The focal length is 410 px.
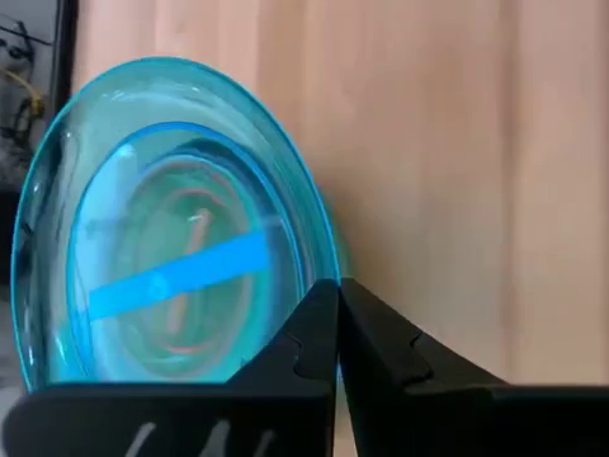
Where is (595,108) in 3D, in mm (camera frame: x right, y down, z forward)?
(154, -64, 219)

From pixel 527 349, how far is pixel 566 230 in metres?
0.07

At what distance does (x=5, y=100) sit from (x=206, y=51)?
285.7cm

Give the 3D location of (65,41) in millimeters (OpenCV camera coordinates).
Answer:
(-308, -241, 519)

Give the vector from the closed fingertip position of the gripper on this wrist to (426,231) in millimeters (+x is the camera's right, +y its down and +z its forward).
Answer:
(69, -18, 151)

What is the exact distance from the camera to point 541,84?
0.23 metres

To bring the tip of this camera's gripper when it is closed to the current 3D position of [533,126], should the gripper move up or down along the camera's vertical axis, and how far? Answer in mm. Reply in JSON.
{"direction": "up", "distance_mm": 78}

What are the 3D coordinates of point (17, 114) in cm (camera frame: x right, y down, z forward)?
(-175.0, -69.1, 244.7)

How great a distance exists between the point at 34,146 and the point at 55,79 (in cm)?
223.6

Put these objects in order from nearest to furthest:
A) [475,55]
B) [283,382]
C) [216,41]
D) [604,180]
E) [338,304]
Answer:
[283,382] → [338,304] → [604,180] → [475,55] → [216,41]

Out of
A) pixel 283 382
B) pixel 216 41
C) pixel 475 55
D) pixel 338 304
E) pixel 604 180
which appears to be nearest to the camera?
pixel 283 382

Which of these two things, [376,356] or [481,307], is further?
[481,307]

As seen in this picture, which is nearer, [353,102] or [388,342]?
[388,342]

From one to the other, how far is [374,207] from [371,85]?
0.285 feet

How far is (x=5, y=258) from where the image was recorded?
86.89 inches

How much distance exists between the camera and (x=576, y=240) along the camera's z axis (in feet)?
0.72

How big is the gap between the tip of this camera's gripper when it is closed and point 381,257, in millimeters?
171

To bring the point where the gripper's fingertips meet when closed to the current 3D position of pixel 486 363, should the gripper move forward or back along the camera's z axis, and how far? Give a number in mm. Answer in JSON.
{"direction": "forward", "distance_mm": 126}

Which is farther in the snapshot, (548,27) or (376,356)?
(548,27)

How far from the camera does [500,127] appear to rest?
9.57 inches

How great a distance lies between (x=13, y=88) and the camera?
2502mm

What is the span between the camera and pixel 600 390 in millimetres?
35

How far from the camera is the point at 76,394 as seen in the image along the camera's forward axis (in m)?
0.03

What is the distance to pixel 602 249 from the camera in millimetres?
212

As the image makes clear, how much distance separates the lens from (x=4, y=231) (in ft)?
7.24

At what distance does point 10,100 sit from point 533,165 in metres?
3.09

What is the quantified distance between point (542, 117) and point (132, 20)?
43.4 cm
